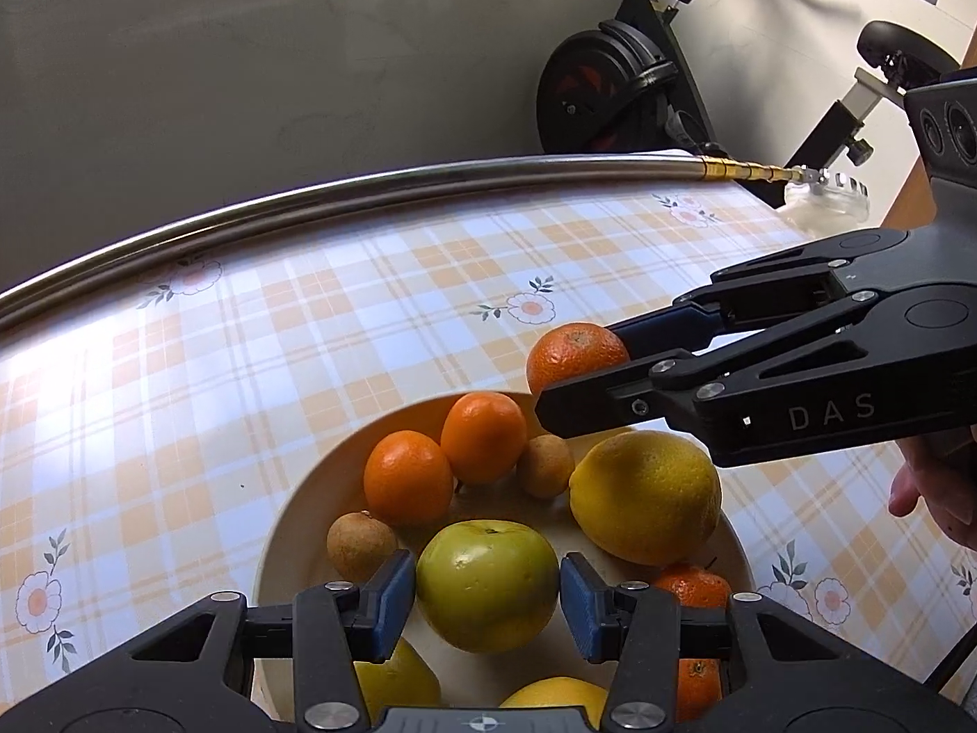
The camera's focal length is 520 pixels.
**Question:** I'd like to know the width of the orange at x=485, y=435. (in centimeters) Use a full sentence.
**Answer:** The orange at x=485, y=435 has a width of 3.6 centimeters.

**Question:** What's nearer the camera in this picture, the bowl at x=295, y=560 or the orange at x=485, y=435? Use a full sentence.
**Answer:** Comparing the bowl at x=295, y=560 with the orange at x=485, y=435, the nearer to the camera is the bowl.

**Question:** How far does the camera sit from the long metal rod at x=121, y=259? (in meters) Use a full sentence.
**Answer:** The z-distance from the camera to the long metal rod at x=121, y=259 is 0.283 meters.

